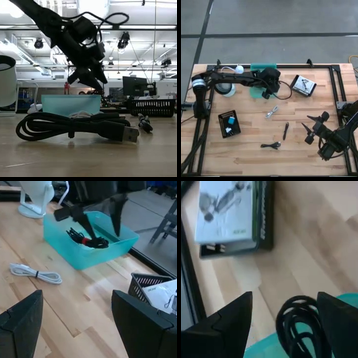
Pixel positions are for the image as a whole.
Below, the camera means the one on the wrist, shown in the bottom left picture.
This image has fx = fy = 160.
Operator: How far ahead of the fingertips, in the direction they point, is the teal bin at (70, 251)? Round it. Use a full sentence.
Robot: The teal bin at (70, 251) lies ahead of the gripper tips, along the gripper axis, by 30 cm.
